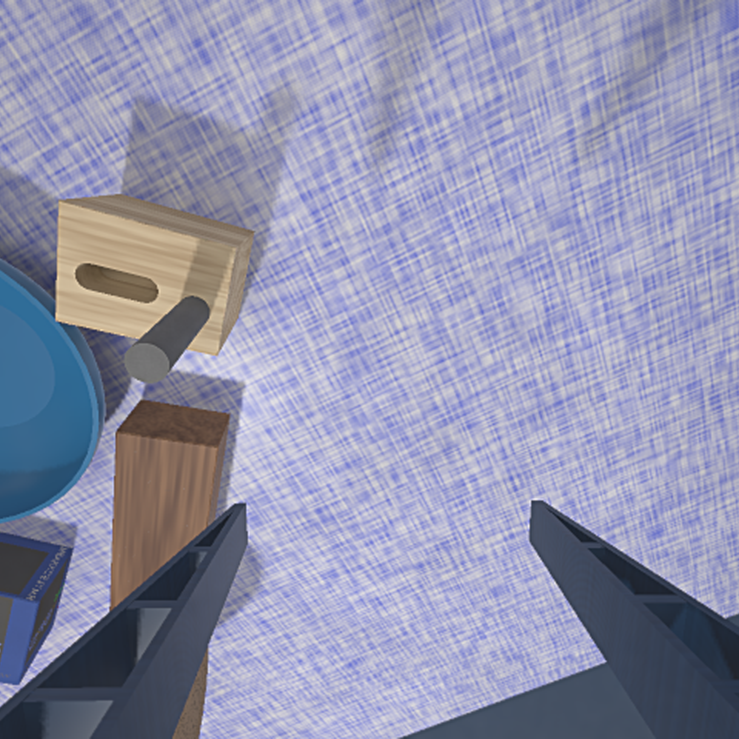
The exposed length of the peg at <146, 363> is 6 centimetres.
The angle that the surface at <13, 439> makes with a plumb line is 66°.
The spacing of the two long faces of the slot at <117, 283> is 1 centimetre.
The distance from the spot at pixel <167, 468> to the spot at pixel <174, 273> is 12 centimetres.
